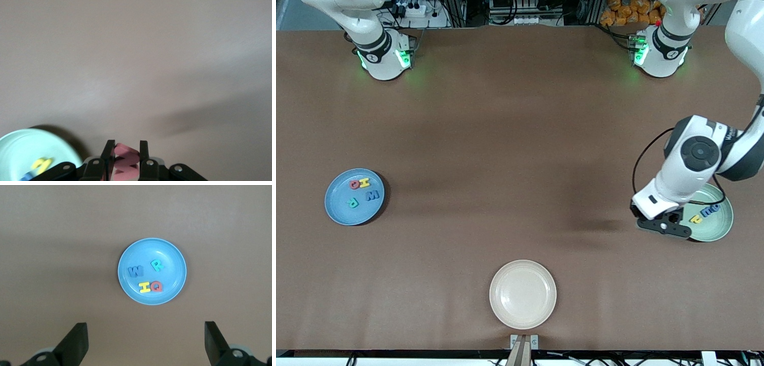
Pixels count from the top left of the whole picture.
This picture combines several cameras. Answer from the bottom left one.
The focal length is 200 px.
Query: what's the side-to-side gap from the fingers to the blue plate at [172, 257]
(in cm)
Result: right by 5.2 cm
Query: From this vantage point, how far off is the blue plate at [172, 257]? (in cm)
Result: 58.7 cm
